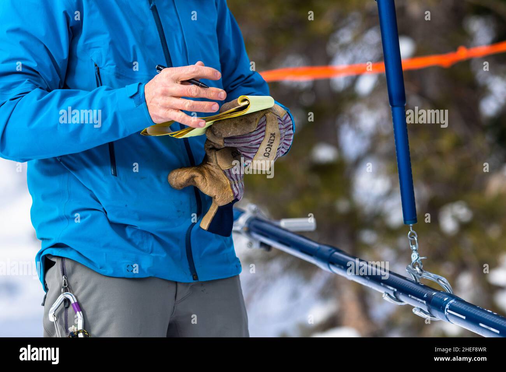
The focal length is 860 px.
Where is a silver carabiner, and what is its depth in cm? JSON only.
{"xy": [73, 306], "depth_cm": 147.4}
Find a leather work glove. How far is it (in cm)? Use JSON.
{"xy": [228, 162], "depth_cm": 159.7}
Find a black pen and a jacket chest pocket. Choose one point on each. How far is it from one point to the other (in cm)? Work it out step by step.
Black pen: at (189, 80), depth ≈ 143.0 cm
Jacket chest pocket: at (109, 144), depth ≈ 152.6 cm
Difference across the image ≈ 17.9 cm
Depth difference = 152.6 - 143.0 = 9.6 cm
Total distance = √(difference across the image² + depth difference²) = √(17.9² + 9.6²) = 20.3 cm
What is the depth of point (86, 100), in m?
1.426
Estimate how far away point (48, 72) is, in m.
1.472
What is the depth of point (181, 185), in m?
1.573
